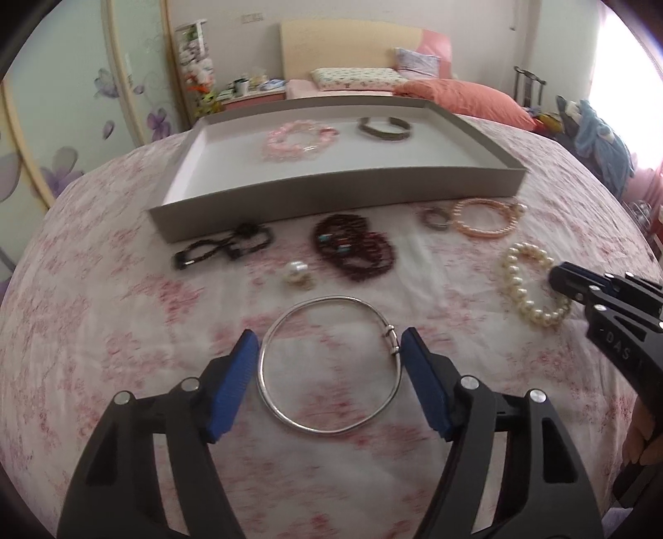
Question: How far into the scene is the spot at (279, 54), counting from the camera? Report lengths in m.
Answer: 1.436 m

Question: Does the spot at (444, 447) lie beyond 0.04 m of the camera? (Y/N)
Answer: Y

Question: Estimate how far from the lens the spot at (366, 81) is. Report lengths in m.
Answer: 1.362 m

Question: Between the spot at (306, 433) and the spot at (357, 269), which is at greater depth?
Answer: the spot at (357, 269)

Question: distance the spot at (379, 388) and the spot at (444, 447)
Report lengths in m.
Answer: 0.045 m

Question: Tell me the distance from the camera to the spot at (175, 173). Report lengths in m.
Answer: 0.184 m

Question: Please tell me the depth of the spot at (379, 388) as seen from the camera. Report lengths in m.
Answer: 0.108 m

